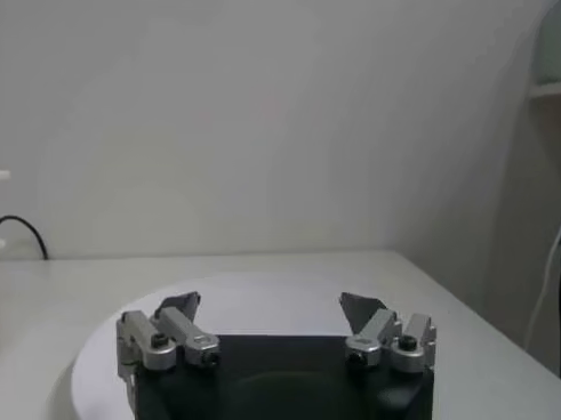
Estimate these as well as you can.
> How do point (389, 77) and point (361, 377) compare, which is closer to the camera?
point (361, 377)
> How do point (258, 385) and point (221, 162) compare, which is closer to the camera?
point (258, 385)
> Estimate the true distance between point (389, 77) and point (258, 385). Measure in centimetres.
about 59.2 cm
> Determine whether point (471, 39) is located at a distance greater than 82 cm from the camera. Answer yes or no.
no
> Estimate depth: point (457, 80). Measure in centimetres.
about 63.5 cm
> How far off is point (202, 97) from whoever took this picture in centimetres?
about 59.7 cm
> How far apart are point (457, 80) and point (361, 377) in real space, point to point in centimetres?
about 62.3 cm
